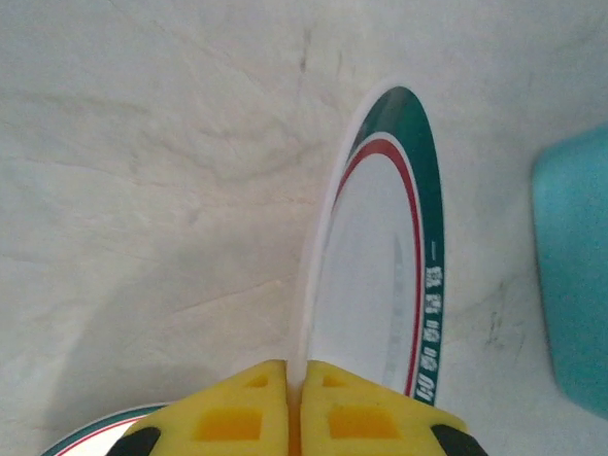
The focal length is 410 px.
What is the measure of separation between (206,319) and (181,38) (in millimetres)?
157

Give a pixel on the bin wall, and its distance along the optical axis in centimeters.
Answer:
(585,281), 23.2 centimeters

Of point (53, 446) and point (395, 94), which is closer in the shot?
point (395, 94)

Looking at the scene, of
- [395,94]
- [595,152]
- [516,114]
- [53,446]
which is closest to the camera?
[395,94]

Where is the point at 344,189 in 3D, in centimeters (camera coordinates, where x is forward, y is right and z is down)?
(13.7, 1.4, -1.3)

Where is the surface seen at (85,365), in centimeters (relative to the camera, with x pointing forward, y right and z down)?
(20.1, -11.2, 7.0)

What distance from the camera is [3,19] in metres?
0.203

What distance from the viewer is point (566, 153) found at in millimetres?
247

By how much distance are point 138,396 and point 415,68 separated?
252mm

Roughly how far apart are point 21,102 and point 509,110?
293mm

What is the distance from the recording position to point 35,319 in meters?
0.197

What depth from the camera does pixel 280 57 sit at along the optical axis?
0.238 meters

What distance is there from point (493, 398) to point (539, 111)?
0.194 meters

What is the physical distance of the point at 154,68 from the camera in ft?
0.721

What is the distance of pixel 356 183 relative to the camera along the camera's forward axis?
0.144 metres

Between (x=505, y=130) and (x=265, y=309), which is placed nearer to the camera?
(x=265, y=309)

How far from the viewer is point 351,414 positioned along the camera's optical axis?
0.232ft

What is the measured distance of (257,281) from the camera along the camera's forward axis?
0.226 m
